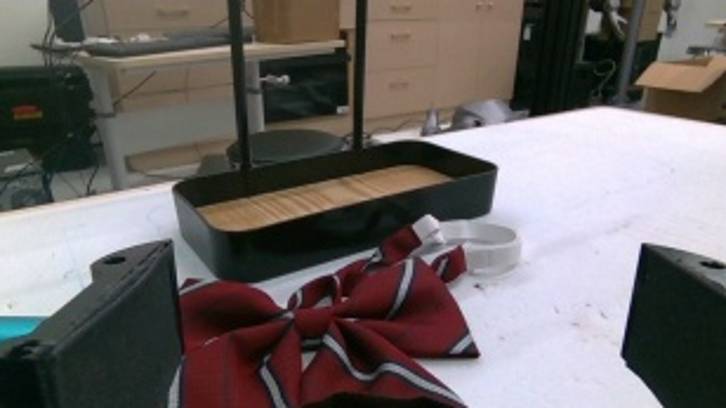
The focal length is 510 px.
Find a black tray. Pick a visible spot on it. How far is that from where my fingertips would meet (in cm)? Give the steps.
Where the fingertips would meet: at (395, 274), depth ≈ 11.4 cm
Black tray: at (253, 255), depth ≈ 25.8 cm
Ahead = object depth - fingertip depth = 25.8 - 11.4 = 14.4 cm
Right of the fingertips ≈ -5.9 cm
Down from the fingertips ≈ 0.0 cm
Straight-line distance = √(ahead² + right² + down²) = √(14.4² + (-5.9)² + 0.0²) = 15.6 cm
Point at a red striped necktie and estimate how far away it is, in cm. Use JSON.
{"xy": [373, 317], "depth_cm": 22.0}
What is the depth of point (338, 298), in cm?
23.2
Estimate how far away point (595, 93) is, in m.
3.501
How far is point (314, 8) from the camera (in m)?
1.649
